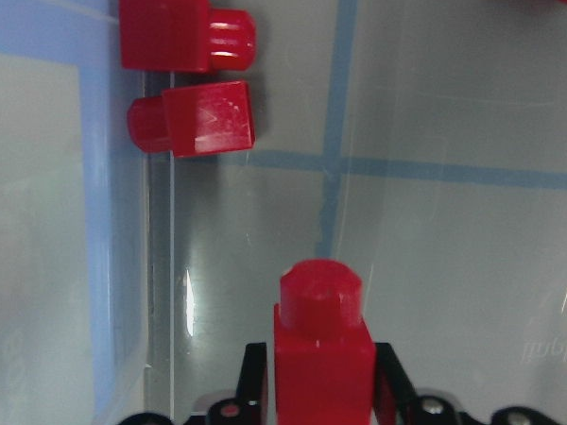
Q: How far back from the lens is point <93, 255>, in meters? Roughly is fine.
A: about 0.19 m
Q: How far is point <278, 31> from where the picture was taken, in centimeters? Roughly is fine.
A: about 23 cm
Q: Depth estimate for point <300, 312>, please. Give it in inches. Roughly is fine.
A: about 5 in
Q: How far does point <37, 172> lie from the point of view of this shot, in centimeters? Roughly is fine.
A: about 14 cm
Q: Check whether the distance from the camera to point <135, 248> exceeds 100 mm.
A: yes
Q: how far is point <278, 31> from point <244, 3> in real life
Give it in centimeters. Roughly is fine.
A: about 2 cm
